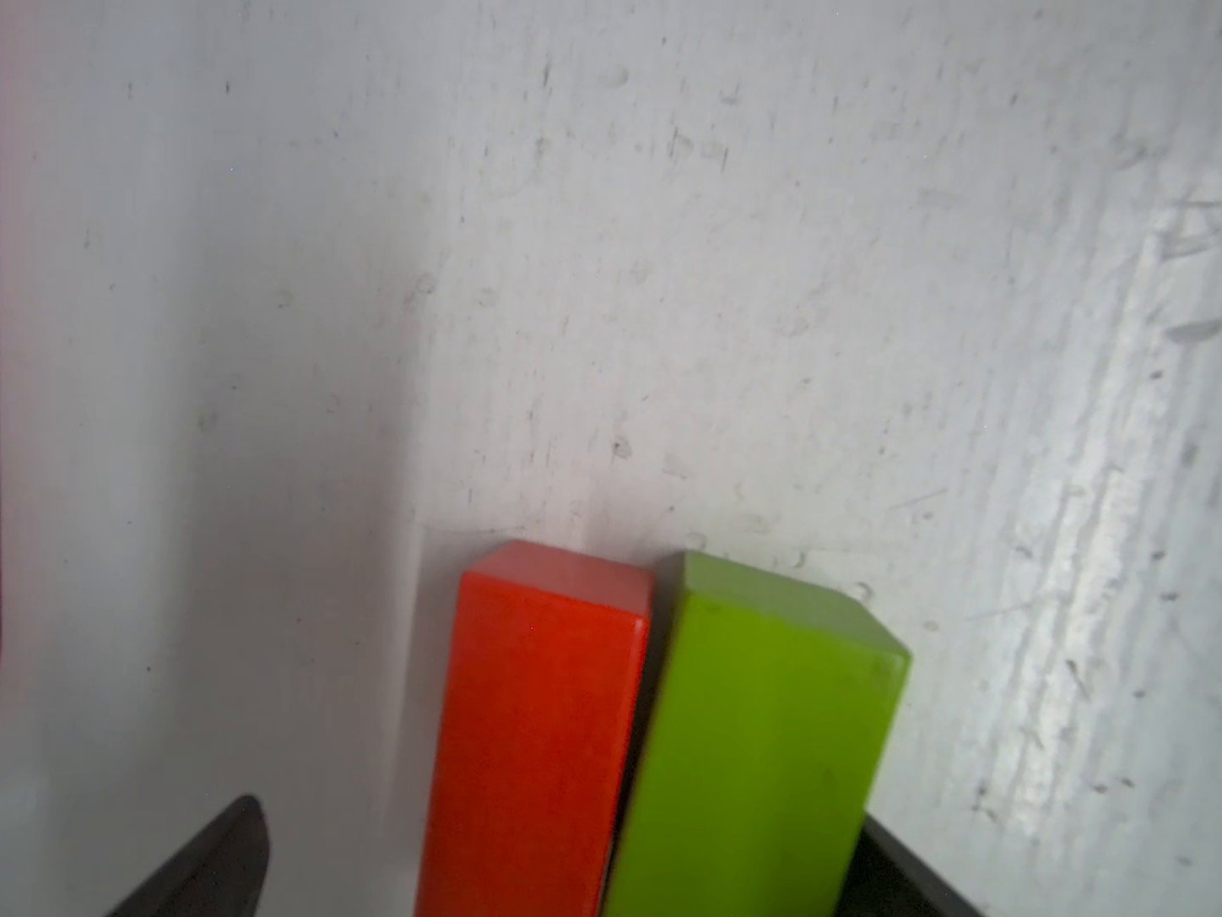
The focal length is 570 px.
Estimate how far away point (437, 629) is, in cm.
12.2
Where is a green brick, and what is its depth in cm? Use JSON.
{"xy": [748, 789], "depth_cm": 7.9}
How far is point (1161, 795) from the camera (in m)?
0.091
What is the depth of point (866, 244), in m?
0.095
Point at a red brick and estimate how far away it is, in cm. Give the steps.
Position in the image: (534, 765)
Opposite edges: (437, 749), (620, 782)
Span in pixels = sqrt((620 - 437)^2 + (782 - 749)^2) = 186 px
Actual span ≈ 2.9 cm
Distance from the camera = focal length * actual span / span in pixels = 570 * 2.9 / 186 = 8.9 cm
